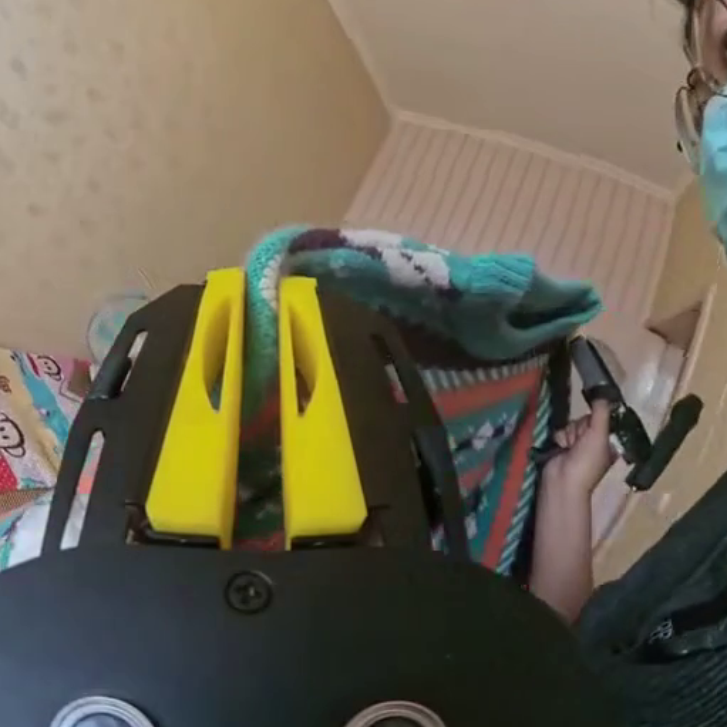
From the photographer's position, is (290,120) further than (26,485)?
Yes

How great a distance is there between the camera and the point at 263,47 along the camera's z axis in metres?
1.376

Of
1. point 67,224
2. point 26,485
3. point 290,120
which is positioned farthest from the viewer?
point 290,120

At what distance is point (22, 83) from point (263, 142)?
119.3cm

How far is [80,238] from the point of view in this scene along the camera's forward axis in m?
1.195

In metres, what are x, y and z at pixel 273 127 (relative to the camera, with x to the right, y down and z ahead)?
(-0.409, -1.167, 1.711)

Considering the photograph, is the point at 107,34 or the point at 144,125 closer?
the point at 107,34

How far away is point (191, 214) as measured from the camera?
160.3 cm

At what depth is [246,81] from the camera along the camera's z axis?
141.5 centimetres

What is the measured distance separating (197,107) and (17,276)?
1003 mm

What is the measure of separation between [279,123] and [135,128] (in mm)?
818

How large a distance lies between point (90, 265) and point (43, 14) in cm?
97.6

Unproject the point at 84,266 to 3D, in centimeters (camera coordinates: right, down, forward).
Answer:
(-109.7, -35.2, 128.3)

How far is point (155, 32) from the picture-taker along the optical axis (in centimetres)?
95.0

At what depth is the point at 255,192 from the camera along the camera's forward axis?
1.867 meters

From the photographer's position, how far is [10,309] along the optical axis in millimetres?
1088

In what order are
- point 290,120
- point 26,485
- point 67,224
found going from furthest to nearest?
1. point 290,120
2. point 67,224
3. point 26,485

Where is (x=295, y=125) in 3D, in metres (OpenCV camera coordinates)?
(-0.318, -1.242, 1.828)

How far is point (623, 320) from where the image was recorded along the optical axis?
2339 millimetres

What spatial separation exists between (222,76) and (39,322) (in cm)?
130.8

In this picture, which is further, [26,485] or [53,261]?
[53,261]

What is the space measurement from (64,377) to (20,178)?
802 mm

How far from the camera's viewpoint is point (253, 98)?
150.6cm
